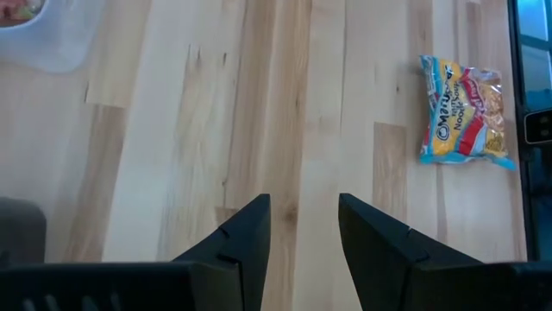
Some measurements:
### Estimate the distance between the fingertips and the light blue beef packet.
319 mm

